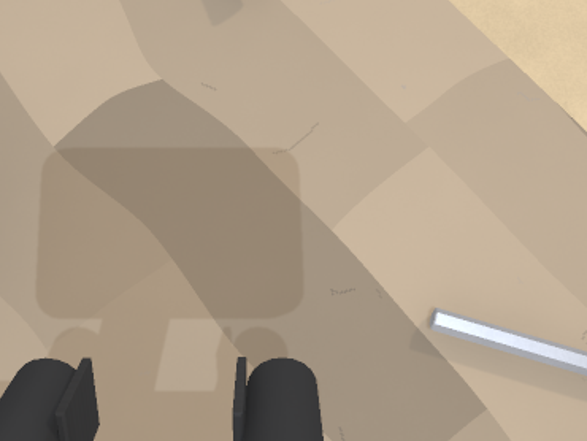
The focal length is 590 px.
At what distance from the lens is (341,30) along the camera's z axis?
0.541ft

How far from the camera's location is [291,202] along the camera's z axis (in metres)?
0.15

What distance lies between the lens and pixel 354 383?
0.14 meters

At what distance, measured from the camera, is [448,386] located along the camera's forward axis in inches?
5.73

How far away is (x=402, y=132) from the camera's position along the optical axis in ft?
0.52

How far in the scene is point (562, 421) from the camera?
145mm

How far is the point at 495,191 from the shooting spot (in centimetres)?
15.6

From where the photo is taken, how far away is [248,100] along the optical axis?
160 mm

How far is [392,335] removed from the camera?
14.8 centimetres
